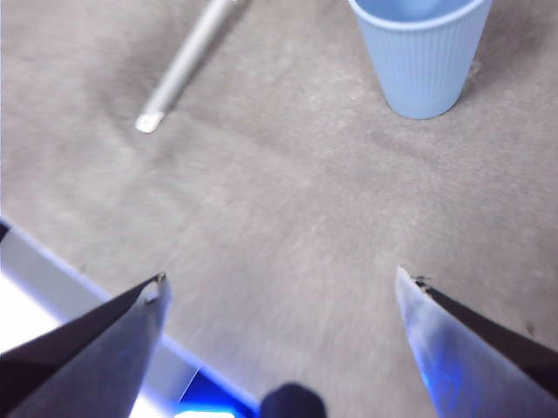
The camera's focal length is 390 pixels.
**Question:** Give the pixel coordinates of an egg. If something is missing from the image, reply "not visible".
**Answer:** not visible

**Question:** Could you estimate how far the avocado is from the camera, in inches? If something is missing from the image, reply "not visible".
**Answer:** not visible

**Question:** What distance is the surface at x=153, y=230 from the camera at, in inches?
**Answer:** 13.5

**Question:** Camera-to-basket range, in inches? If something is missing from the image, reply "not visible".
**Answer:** not visible

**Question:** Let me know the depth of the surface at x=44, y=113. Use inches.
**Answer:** 17.5

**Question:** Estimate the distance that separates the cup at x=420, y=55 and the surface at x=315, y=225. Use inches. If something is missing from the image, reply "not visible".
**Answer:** 5.4

